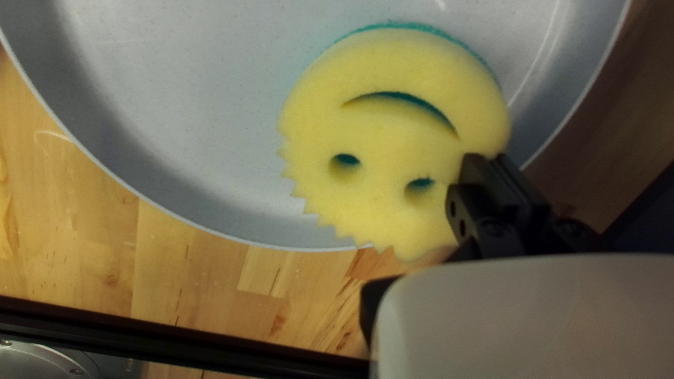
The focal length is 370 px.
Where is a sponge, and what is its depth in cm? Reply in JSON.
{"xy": [392, 140], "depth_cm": 15.4}
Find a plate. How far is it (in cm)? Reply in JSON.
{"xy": [175, 126], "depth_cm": 19.5}
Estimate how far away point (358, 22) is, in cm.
16.9
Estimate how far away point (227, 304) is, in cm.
28.3
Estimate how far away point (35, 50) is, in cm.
15.6
